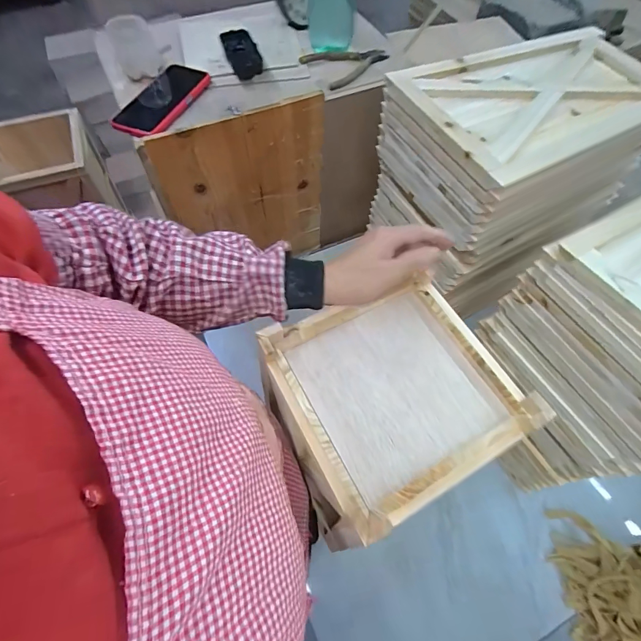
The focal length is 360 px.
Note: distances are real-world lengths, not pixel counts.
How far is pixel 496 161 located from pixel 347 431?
34.3 centimetres

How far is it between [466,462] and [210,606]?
0.230m

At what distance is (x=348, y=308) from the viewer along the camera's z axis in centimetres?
38.7

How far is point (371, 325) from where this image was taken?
0.384 metres

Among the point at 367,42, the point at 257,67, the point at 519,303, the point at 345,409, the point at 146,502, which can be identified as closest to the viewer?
the point at 146,502

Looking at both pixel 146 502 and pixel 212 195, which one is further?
pixel 212 195

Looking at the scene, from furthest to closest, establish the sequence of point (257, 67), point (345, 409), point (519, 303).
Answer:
point (257, 67), point (519, 303), point (345, 409)

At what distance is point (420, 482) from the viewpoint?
307 mm

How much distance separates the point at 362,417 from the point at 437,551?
41.2 cm

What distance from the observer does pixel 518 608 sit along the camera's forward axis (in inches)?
21.29

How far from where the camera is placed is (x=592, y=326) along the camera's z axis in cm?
37.5

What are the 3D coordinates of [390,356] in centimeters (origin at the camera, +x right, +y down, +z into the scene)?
(7.1, 3.7, 36.7)

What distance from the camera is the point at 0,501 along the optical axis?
0.129m

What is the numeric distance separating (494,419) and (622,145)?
44.2cm

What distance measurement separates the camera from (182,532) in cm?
16.8

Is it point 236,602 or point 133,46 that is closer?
point 236,602

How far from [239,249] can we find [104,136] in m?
1.736

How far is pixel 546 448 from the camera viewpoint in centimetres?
53.8

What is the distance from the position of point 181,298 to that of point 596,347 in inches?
17.03

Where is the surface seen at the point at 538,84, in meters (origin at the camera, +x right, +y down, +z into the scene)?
(0.298, -0.323, 0.492)

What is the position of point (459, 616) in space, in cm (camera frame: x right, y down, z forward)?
(21.5, 45.8, 55.6)

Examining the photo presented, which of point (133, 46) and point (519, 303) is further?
point (133, 46)

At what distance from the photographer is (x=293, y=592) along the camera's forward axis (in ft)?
0.670
